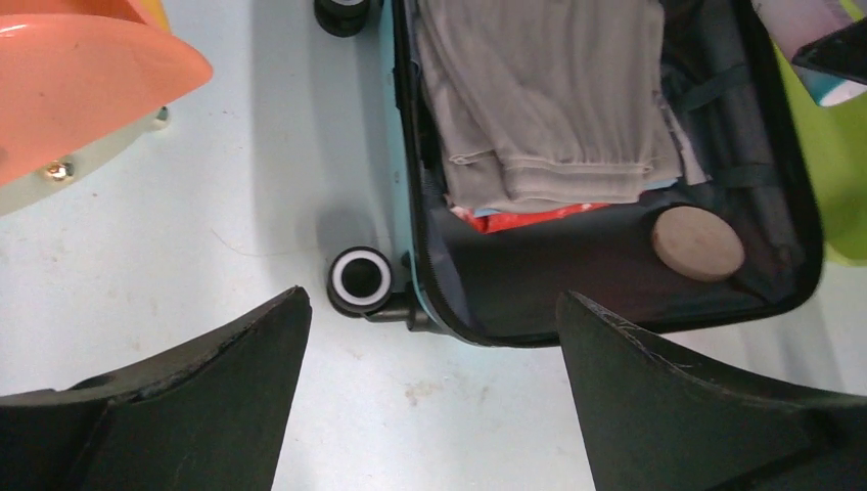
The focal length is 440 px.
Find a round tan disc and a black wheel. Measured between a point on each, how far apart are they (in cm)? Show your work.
Round tan disc: pixel (696, 242), depth ≈ 45.2 cm
Black wheel: pixel (359, 275), depth ≈ 36.0 cm
Gap in the image plane ≈ 33.4 cm
Depth gap = 45.2 - 36.0 = 9.2 cm
Straight-line distance = sqrt(gap in the image plane^2 + depth gap^2) = sqrt(33.4^2 + 9.2^2) = 34.6 cm
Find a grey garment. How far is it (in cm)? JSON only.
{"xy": [540, 67], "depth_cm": 39.6}
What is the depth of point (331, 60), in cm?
44.4
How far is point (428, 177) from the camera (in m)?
0.380
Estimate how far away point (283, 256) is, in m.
0.389
